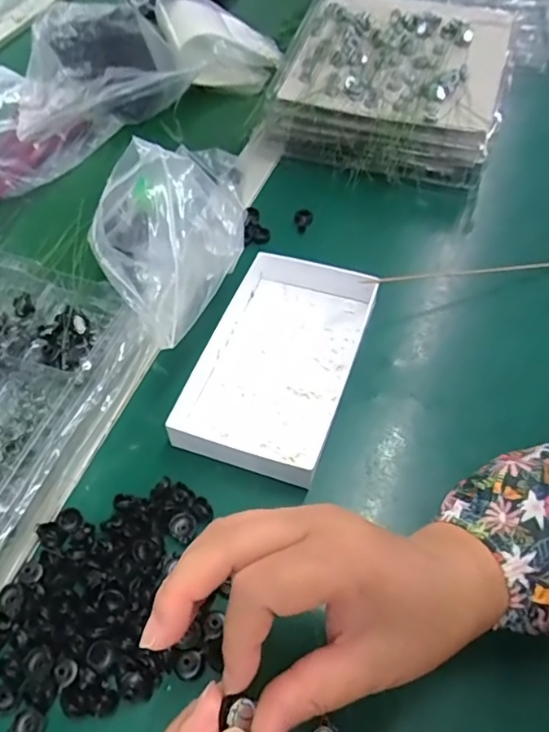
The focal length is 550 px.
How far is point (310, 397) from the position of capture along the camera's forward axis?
0.390 metres

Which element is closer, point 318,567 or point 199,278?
point 318,567

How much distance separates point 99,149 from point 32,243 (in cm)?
14.4

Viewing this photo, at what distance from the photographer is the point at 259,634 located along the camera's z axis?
18.6cm

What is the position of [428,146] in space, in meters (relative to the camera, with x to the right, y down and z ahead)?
(0.138, -0.196, 0.525)

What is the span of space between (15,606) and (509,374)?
0.374 m

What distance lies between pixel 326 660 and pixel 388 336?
27.8 cm

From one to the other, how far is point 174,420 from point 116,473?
5.2 centimetres

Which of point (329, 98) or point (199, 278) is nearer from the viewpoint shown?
point (199, 278)

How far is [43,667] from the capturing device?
27.4cm

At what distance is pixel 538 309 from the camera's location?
1.550 feet

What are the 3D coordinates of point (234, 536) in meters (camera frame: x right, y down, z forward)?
(-0.015, 0.065, 0.203)

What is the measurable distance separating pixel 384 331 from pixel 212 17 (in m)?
0.455

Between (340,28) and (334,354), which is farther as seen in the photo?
(340,28)

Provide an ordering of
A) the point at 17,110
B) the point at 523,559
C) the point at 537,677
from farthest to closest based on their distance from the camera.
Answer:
the point at 17,110
the point at 537,677
the point at 523,559

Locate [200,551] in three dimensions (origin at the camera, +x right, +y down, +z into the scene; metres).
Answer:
(-0.027, 0.070, 0.200)

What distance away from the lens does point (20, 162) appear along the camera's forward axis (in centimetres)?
55.8

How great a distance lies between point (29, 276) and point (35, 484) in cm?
17.2

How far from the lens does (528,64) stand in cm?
67.5

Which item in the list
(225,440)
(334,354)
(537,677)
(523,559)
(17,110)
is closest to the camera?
(523,559)

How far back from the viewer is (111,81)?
22.02 inches

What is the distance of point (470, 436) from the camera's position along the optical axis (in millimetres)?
376

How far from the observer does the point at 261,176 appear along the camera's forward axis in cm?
57.0
